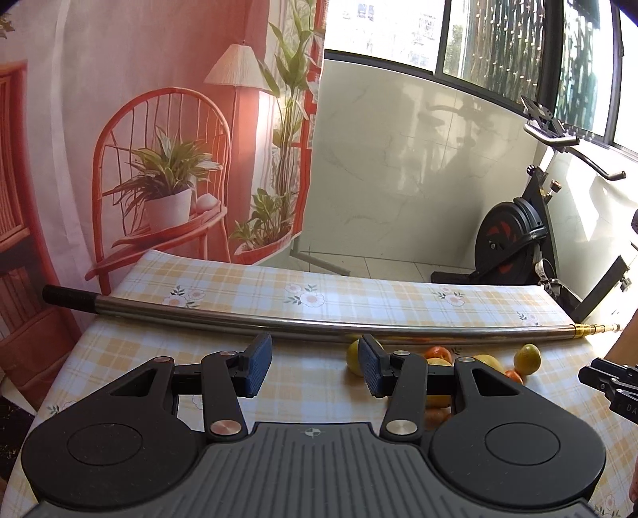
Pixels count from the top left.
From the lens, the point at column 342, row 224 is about 149.0 centimetres away.
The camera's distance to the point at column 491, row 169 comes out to 134.0 centimetres.
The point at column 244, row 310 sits 42.3 centimetres from the camera.
